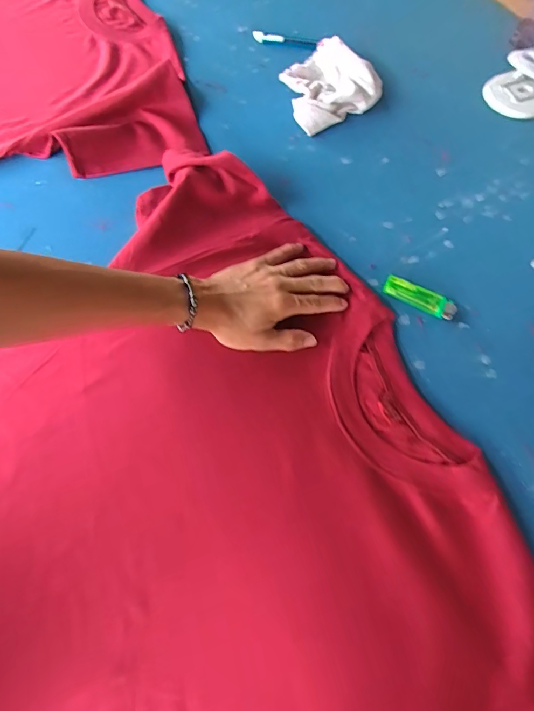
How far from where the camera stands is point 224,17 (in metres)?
0.60

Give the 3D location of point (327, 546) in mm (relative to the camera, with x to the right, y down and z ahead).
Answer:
(52, 156, 411)

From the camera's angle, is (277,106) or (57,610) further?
(277,106)

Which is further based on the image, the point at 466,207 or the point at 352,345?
the point at 466,207

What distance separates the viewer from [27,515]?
1.328 feet

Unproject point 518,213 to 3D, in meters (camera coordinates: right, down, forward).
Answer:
(0.316, -0.186, 0.516)

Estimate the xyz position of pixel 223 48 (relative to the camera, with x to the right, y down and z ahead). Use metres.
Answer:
(-0.068, -0.489, 0.585)

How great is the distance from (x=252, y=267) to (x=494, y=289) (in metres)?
0.28

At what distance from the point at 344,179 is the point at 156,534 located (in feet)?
1.48

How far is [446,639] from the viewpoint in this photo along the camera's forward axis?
1.284 feet

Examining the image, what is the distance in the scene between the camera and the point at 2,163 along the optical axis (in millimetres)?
499

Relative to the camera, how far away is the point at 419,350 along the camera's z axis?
464mm

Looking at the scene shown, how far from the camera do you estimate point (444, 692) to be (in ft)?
1.26

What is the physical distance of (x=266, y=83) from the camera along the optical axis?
22.08 inches

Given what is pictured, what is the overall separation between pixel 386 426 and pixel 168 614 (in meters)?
0.25

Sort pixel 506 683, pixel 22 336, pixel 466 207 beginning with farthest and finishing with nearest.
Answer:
pixel 466 207, pixel 506 683, pixel 22 336

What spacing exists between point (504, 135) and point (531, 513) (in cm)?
46.8

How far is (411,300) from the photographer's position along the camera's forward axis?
0.48 metres

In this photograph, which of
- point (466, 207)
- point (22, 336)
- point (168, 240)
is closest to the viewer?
point (22, 336)

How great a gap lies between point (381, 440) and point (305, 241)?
0.23 metres

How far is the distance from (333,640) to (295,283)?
306 millimetres

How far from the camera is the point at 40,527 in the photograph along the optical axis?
0.40 m
